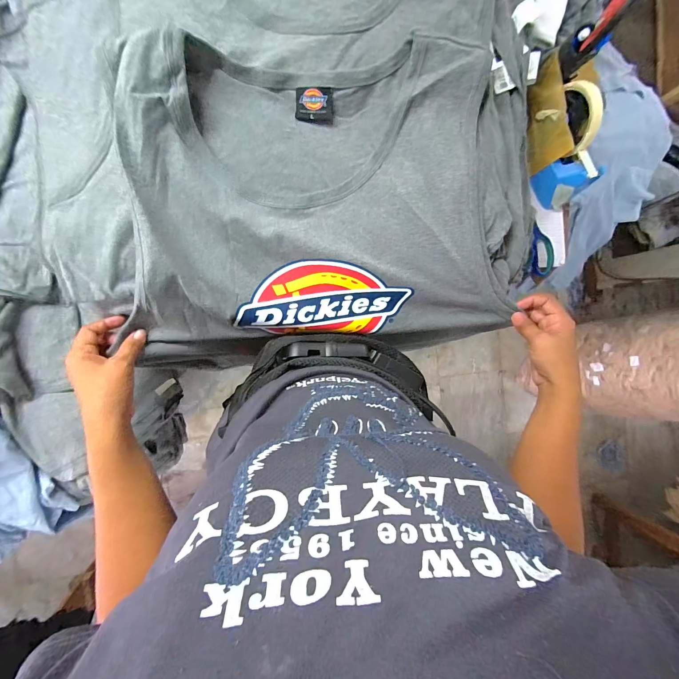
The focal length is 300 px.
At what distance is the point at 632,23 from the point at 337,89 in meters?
1.963

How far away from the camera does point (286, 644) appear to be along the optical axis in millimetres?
124

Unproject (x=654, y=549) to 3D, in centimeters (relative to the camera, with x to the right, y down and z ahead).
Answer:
(125.1, 83.1, 120.2)

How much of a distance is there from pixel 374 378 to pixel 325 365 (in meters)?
0.058

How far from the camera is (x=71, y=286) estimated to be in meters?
0.336

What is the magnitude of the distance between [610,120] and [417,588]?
870mm

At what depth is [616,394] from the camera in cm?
106.8

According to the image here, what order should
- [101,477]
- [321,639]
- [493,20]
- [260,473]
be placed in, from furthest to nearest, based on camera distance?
[493,20], [101,477], [260,473], [321,639]

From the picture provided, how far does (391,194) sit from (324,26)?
0.623ft

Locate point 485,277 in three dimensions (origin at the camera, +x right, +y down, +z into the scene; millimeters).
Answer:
(186, -79, 386)

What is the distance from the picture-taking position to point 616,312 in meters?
1.547

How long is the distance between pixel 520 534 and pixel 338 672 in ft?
0.383

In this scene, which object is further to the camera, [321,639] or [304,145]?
[304,145]

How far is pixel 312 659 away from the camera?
0.119 m

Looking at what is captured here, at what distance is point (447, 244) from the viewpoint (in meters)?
0.371

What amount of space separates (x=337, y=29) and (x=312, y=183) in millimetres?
160

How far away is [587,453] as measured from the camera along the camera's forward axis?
1505 millimetres

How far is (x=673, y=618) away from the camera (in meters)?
0.147

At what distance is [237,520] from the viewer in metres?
0.169

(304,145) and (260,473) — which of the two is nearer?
(260,473)

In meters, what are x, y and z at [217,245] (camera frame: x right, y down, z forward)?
(-0.145, -0.111, 0.359)

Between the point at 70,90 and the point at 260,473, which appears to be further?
the point at 70,90

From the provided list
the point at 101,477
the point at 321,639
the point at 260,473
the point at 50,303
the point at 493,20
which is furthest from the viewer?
the point at 50,303
